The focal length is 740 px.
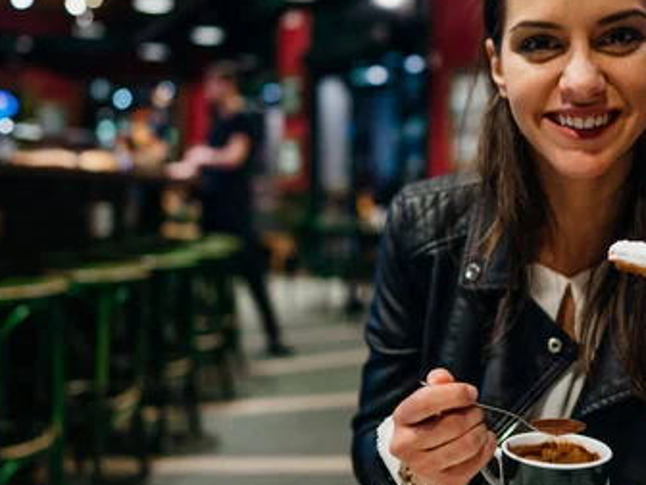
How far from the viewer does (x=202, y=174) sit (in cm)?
567

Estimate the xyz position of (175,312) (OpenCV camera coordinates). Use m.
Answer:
(-0.82, 0.39, 4.33)

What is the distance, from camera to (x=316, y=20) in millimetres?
10534

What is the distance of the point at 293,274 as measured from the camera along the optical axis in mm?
11060

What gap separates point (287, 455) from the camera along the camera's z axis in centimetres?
371

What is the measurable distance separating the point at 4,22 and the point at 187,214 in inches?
221

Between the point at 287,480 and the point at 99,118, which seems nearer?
the point at 287,480

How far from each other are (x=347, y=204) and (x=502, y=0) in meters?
9.29

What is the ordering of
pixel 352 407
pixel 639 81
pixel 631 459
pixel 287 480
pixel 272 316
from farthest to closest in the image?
1. pixel 272 316
2. pixel 352 407
3. pixel 287 480
4. pixel 631 459
5. pixel 639 81

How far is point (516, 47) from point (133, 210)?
7.54m

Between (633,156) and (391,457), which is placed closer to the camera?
(391,457)

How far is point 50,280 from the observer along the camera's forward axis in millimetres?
2994

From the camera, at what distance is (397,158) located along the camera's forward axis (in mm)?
9571

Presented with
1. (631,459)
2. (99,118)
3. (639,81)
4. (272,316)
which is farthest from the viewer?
(99,118)

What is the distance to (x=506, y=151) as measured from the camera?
1208 mm

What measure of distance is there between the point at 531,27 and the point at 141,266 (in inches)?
116

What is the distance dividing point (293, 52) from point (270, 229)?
109 inches

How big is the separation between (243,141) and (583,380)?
4.46 metres

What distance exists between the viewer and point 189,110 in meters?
15.4

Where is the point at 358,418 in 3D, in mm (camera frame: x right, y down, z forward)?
(63, 298, 1281)

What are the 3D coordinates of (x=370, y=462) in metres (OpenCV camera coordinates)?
(0.07, 0.32, 1.09)

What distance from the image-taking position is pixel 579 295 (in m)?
1.16

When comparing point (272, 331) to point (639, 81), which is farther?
point (272, 331)
